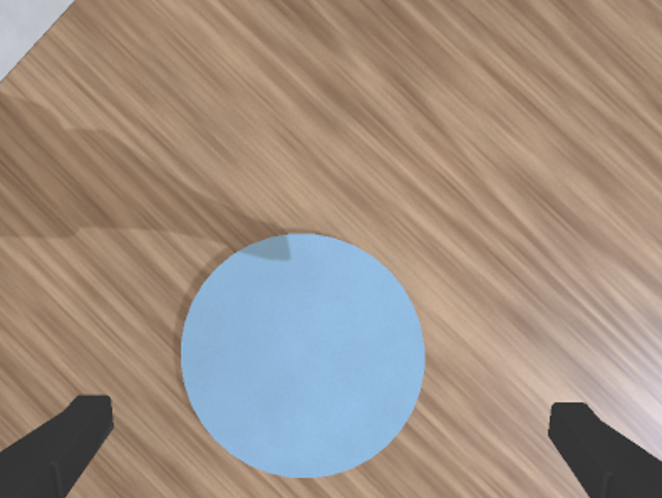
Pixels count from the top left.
**How much distance lies between the spot at pixel 354,398 and the coaster seen at 302,356, point to point in cm?**
2.4 cm

**How much distance lies between the spot at pixel 404,381 and the spot at pixel 210,114, point to point in cm?**
12.1 cm

**How much distance lies between the spot at pixel 543,108 and the spot at pixel 523,294, point to point in cm?**
6.7 cm

**How much distance lies between the spot at pixel 183,483 and the spot at pixel 121,445, point to point in cm?**
2.8 cm

**What depth does the camera see the spot at pixel 404,381 at in cm?**
18.7 cm

**What depth would a depth sensor at the camera report for the spot at pixel 183,483 in cm?**
19.5 cm

**Tell me the distance from the viewpoint to the coaster seen at 302,356. Use cm.**
18.8 cm

